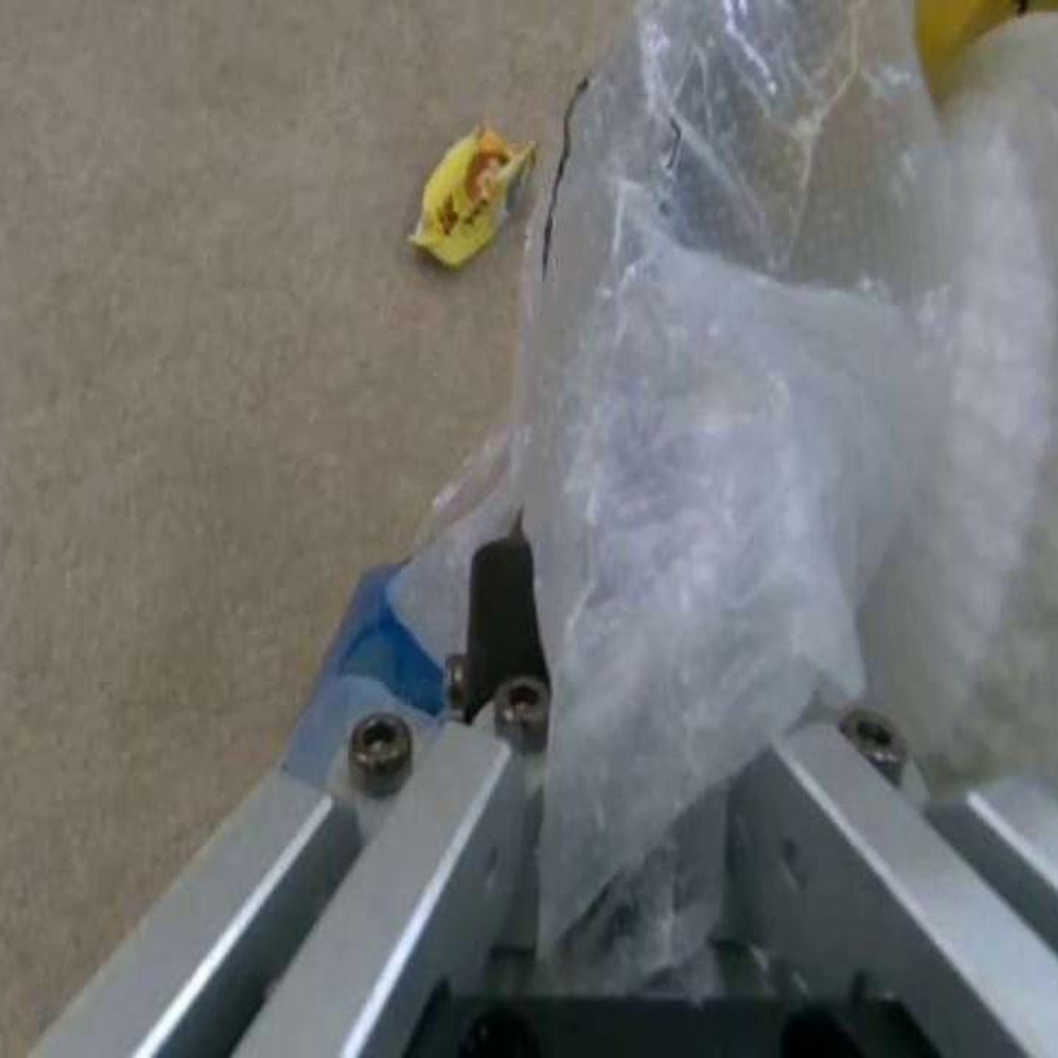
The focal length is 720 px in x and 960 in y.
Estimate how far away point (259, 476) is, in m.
0.40
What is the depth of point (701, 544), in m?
0.09
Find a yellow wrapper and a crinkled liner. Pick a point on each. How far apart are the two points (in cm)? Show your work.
Yellow wrapper: pixel (470, 194), depth ≈ 47.0 cm
Crinkled liner: pixel (714, 487), depth ≈ 9.6 cm
Difference across the image ≈ 16.9 cm
Depth difference = 47.0 - 9.6 = 37.4 cm
Distance = √(difference across the image² + depth difference²) = √(16.9² + 37.4²) = 41.0 cm
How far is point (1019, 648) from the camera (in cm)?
13.1
